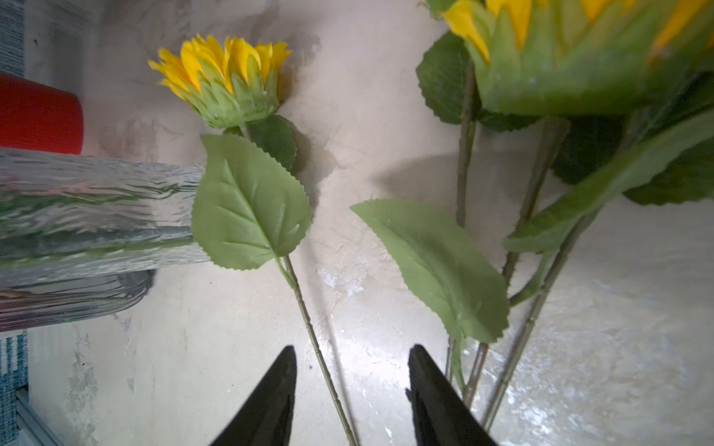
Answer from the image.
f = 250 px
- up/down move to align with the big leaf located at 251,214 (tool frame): up: 33 mm
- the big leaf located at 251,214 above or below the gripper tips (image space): above
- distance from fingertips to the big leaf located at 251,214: 83 mm
